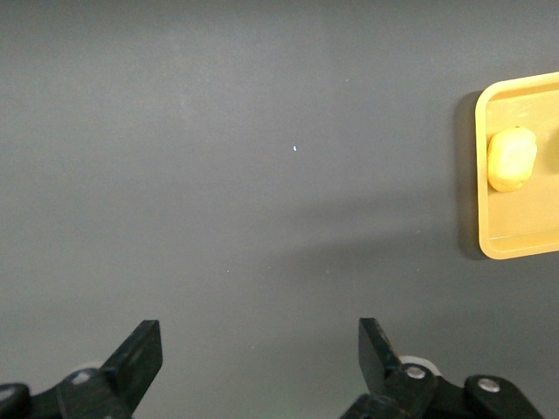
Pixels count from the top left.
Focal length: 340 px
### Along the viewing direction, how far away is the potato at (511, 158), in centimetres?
46.3 cm

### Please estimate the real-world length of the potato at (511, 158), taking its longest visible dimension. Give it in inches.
3.5 in

